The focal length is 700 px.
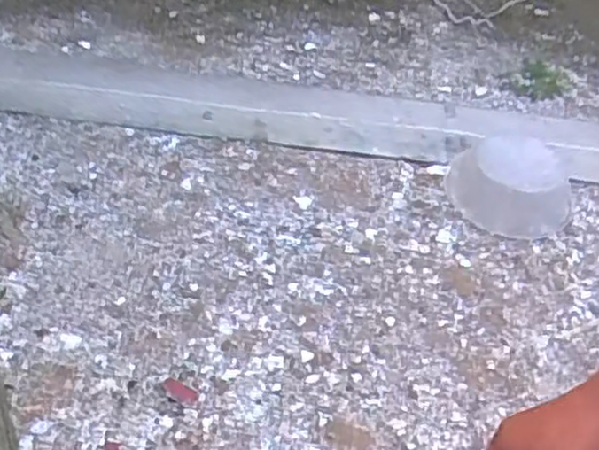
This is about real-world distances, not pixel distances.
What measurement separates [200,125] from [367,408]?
0.922 metres

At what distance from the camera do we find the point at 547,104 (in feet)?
6.433

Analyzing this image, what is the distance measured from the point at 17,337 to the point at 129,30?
1193 millimetres

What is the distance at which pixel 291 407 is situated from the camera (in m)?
1.344

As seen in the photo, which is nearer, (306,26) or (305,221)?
(305,221)

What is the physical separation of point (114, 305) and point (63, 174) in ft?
1.366

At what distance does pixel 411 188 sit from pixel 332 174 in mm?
204

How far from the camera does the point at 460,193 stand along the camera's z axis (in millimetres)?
1718

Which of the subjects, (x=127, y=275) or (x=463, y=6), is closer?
(x=127, y=275)

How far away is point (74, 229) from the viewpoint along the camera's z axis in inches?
63.97

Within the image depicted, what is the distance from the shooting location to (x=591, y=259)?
64.05 inches

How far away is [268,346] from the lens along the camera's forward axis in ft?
4.692

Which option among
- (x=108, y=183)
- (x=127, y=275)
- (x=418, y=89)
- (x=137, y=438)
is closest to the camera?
(x=137, y=438)

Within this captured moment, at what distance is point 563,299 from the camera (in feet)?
5.083

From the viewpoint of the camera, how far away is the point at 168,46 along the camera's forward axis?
222.2cm

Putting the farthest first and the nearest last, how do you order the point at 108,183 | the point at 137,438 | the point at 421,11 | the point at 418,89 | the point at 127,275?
the point at 421,11 > the point at 418,89 > the point at 108,183 > the point at 127,275 > the point at 137,438

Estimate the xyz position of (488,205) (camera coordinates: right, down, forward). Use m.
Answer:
(0.465, -0.049, 1.721)

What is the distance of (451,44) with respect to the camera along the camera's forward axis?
215.1cm

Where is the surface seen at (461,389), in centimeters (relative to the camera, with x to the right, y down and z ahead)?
(31.9, 32.4, 135.8)

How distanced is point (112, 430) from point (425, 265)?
0.765 m

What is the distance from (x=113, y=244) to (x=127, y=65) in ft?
2.226

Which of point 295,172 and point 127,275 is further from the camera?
point 295,172

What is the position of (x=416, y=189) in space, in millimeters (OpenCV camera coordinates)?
(298, -90, 1782)
